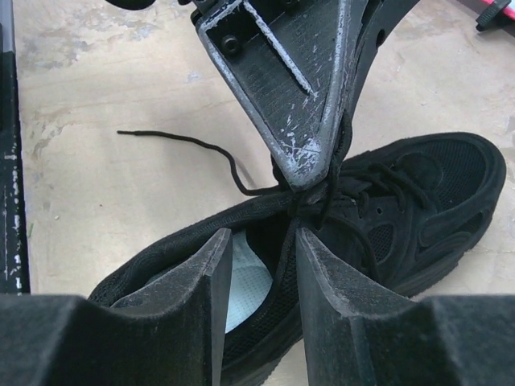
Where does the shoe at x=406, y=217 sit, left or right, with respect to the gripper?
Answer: right
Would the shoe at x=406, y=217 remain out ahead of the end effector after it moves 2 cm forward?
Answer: Yep
